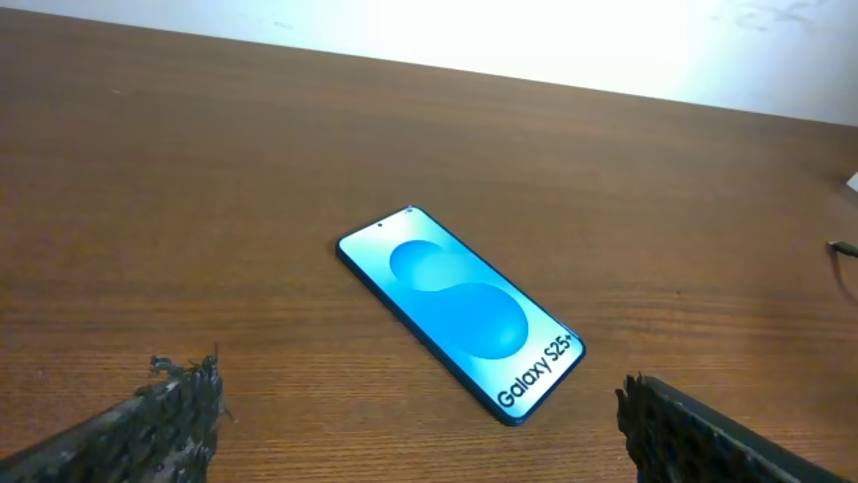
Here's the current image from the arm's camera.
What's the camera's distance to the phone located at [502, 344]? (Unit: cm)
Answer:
25.3
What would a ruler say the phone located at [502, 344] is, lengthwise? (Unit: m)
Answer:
0.158
